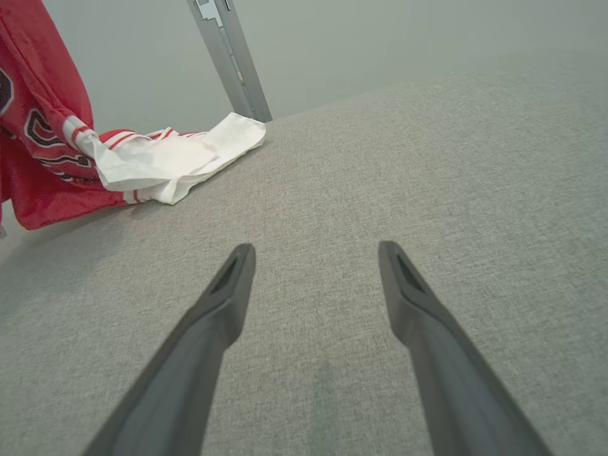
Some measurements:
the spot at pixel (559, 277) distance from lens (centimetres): 15.2
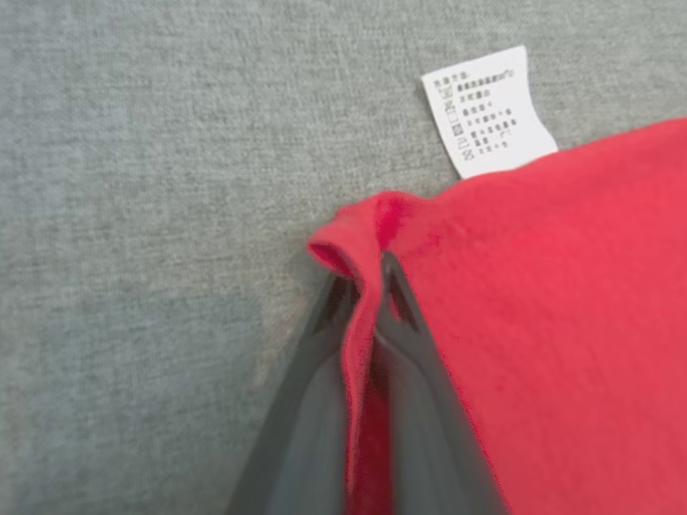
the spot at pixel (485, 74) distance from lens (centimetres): 11.0
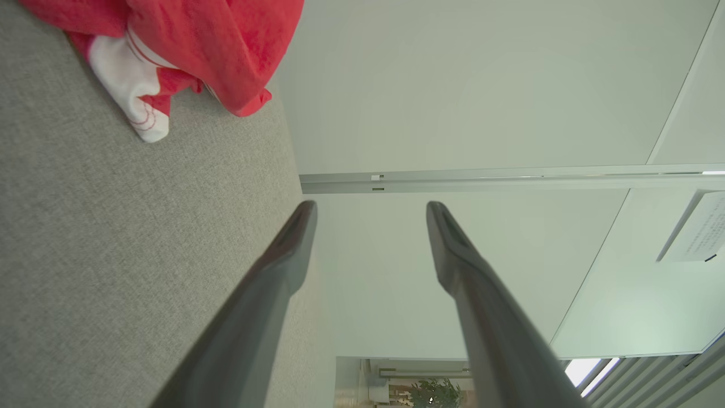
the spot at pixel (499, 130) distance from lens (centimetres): 69.6
